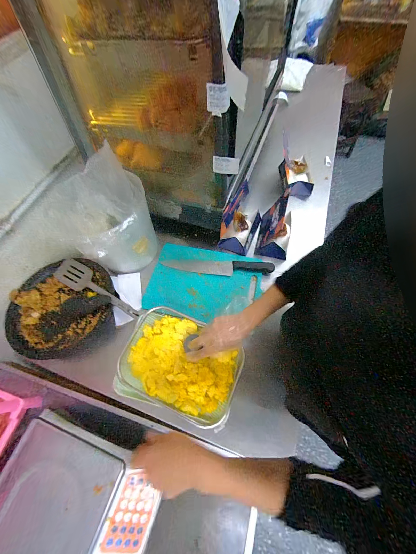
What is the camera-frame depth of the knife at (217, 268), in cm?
65.8
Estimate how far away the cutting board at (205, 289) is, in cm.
65.2
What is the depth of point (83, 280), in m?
0.574
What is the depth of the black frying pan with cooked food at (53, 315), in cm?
59.7
